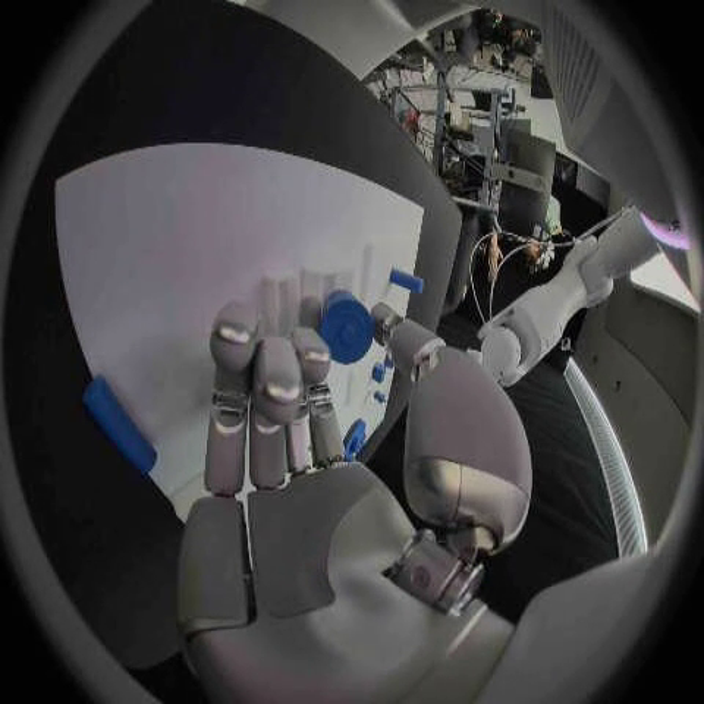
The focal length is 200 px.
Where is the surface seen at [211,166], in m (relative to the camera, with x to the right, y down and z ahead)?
(-0.071, -0.077, 0.071)

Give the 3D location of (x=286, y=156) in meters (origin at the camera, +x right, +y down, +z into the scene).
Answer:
(-0.039, -0.101, 0.100)

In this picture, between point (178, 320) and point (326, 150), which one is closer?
point (178, 320)

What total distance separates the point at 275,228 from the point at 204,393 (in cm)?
9.9

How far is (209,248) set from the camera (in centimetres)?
8.7

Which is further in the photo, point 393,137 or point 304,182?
point 393,137

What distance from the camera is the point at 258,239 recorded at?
10.8cm

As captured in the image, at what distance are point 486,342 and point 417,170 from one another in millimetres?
263

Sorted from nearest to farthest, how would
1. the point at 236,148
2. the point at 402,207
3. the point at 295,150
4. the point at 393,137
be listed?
the point at 236,148 → the point at 295,150 → the point at 393,137 → the point at 402,207

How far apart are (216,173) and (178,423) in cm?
12.2

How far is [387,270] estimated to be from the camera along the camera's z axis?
243 millimetres

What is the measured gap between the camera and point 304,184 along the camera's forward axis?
117 mm

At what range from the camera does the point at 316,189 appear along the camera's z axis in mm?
126

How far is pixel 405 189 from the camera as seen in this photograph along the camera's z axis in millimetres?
221

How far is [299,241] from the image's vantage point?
0.434ft

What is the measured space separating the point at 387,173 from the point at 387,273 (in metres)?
0.099

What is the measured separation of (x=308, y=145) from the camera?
0.108 meters
